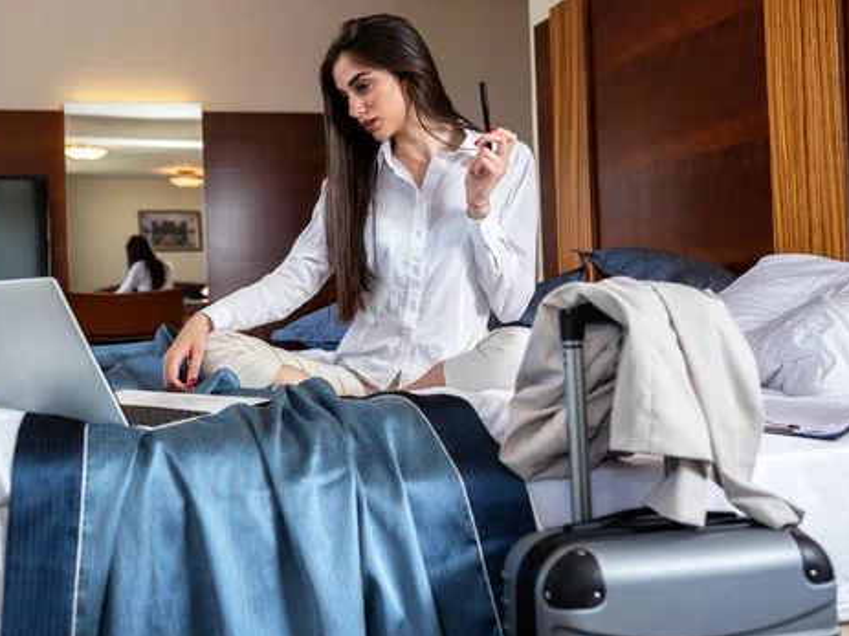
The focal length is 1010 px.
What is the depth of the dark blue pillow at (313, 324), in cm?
377.0
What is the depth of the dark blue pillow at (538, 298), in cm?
282.8
